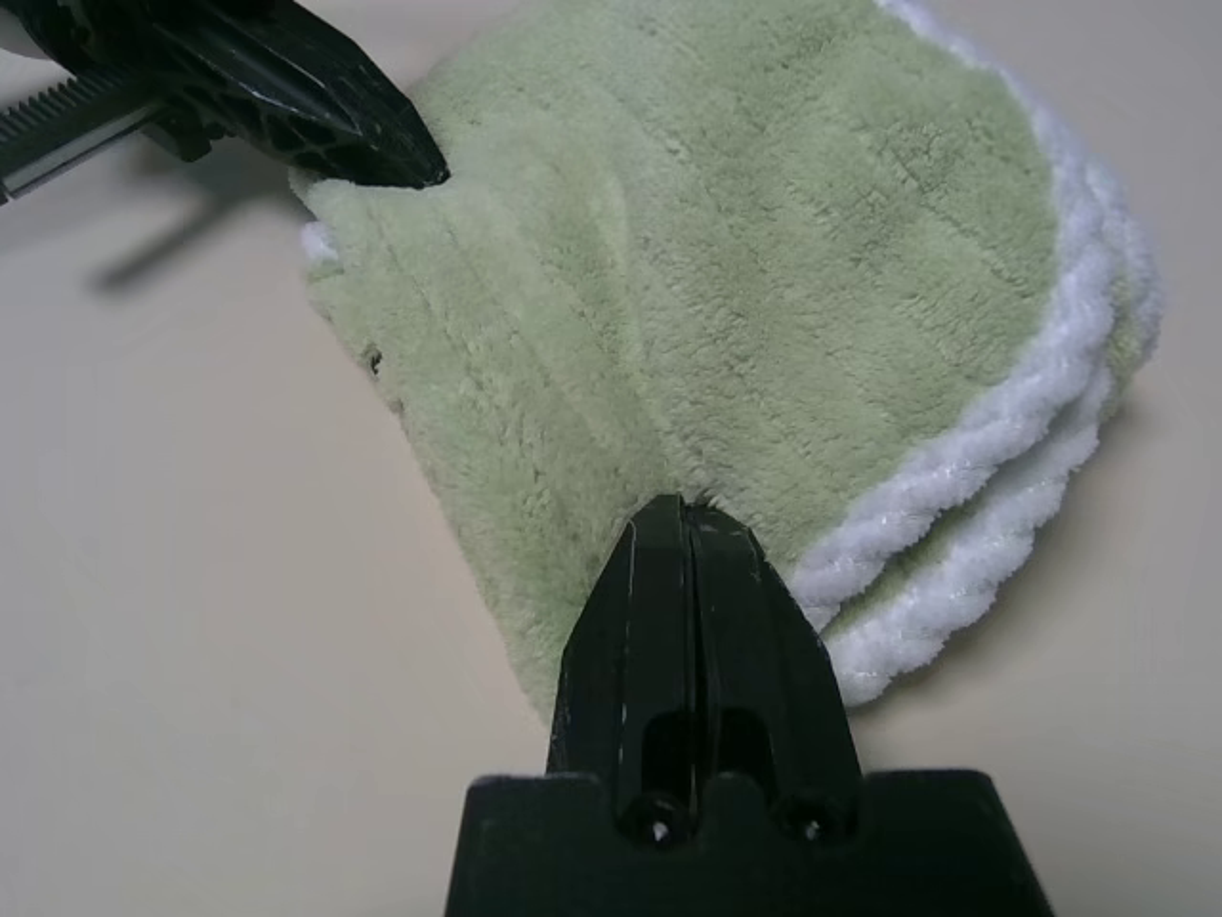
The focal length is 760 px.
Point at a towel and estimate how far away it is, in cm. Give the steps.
Location: (766, 258)
Opposite edges: (437, 496), (1079, 145)
Span in pixels = sqrt((1079 - 437)**2 + (496 - 145)**2) = 732 px
Actual span ~ 12.6 cm
Distance from the camera = focal length * actual span / span in pixels = 760 * 12.6 / 732 = 13.1 cm
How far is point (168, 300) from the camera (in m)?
0.171
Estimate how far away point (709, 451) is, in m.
0.131
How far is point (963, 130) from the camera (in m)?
0.129
